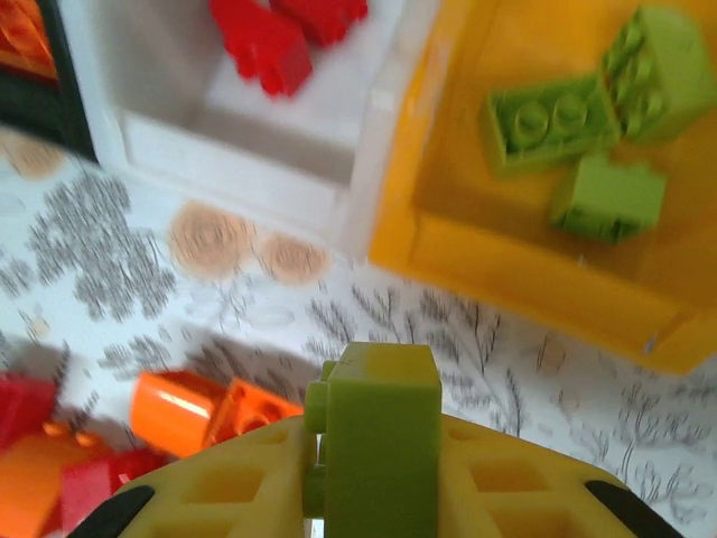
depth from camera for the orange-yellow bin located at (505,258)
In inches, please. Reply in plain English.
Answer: The distance from the camera to the orange-yellow bin located at (505,258) is 5.9 in.
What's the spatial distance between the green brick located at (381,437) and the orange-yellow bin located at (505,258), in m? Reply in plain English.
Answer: The distance separating the green brick located at (381,437) and the orange-yellow bin located at (505,258) is roughly 0.097 m.
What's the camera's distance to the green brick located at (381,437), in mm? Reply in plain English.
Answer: The green brick located at (381,437) is at a depth of 69 mm.
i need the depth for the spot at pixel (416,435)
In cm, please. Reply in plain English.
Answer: The distance from the camera to the spot at pixel (416,435) is 6.9 cm.
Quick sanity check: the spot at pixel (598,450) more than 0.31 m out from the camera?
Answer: Nope
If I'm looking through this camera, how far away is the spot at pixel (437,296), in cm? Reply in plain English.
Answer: The distance between the lens and the spot at pixel (437,296) is 19.3 cm.
